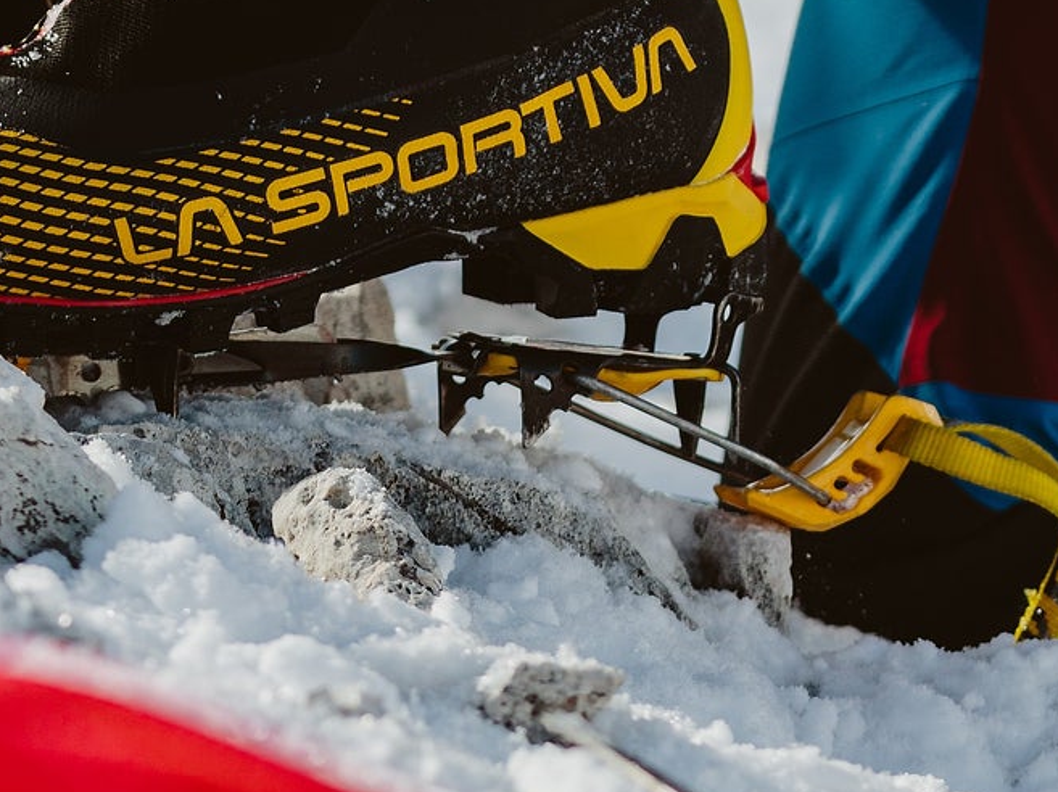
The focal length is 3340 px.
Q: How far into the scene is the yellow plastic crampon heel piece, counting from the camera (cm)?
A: about 106.9 centimeters
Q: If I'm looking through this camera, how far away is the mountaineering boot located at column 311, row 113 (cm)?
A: about 95.9 centimeters
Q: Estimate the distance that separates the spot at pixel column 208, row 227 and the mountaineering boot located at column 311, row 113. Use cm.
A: about 4.4 centimeters
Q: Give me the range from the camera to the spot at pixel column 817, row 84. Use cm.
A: about 122.6 centimeters
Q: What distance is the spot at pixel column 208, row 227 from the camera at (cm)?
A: about 95.3 centimeters
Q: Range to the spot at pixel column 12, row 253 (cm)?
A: about 94.2 centimeters
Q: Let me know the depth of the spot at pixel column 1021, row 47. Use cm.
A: about 115.9 centimeters
